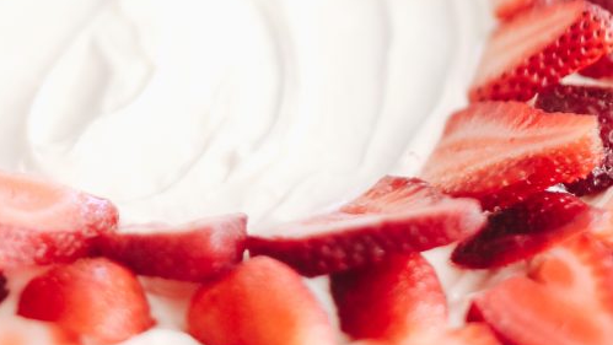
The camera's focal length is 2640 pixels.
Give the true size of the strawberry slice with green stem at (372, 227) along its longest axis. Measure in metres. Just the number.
0.051
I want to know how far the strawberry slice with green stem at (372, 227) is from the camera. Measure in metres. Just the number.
0.587
